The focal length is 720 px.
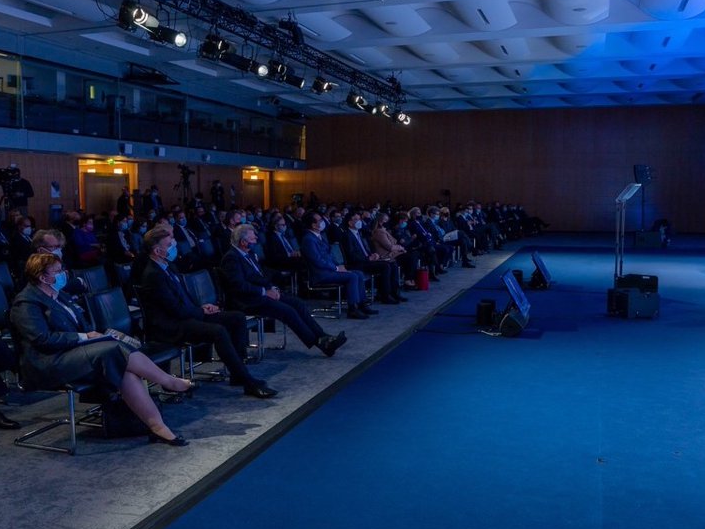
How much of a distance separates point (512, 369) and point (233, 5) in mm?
7087

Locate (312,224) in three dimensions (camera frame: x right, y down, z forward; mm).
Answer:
(-461, -465, 8420)

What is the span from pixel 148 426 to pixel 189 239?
6.83 m

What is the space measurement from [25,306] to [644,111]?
21805mm

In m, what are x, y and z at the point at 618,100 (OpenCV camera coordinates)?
(7.96, -4.90, 21.40)

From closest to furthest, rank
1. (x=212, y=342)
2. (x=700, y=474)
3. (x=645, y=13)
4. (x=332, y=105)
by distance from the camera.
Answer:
(x=700, y=474) < (x=212, y=342) < (x=645, y=13) < (x=332, y=105)

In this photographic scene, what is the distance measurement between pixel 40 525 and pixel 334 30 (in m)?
10.4

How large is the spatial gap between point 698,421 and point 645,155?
64.3ft

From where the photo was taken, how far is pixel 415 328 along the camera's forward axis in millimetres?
7854

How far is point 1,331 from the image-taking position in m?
6.03

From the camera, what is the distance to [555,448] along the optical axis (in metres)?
4.19

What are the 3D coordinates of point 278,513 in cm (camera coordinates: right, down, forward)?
(-34, 116, 338)

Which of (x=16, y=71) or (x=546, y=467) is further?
(x=16, y=71)

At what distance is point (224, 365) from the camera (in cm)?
594

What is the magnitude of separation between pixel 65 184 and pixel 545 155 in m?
14.7

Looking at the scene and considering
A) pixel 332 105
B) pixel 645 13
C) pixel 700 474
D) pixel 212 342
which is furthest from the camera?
pixel 332 105

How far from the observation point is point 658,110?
2220 centimetres

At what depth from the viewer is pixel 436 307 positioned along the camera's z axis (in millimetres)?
9133

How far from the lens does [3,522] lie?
3305 mm

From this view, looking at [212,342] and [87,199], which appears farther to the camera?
[87,199]

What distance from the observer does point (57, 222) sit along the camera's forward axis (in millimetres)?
14830

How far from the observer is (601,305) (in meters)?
9.28

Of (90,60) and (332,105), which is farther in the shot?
(332,105)
